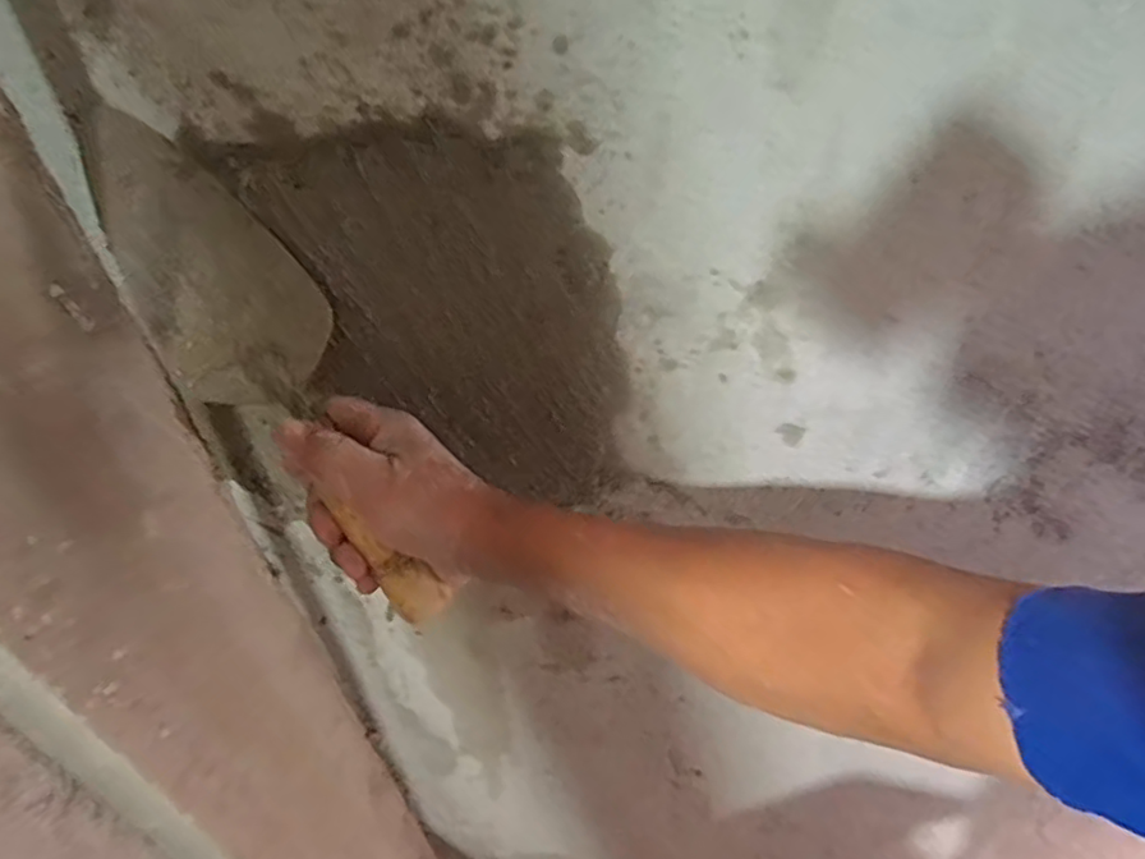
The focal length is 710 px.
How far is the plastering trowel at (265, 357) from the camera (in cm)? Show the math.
Edges: (128, 116), (402, 618)
Actual span ≈ 32.8 cm
Span in pixels = √((402 − 128)² + (618 − 116)²) = 572 px
Depth = focal length × actual span / span in pixels = 710 × 32.8 / 572 = 40.7 cm
